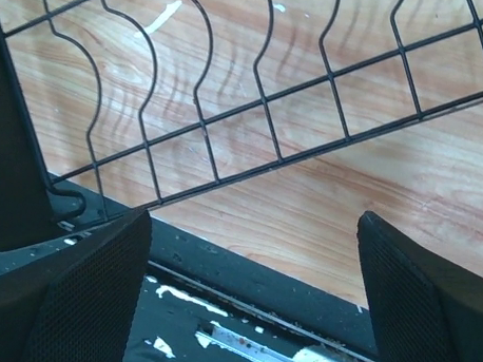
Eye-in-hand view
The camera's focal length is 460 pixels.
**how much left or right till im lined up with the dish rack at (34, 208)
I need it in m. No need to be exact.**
0.13m to the left

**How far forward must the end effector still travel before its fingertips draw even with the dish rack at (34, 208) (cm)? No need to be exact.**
6cm

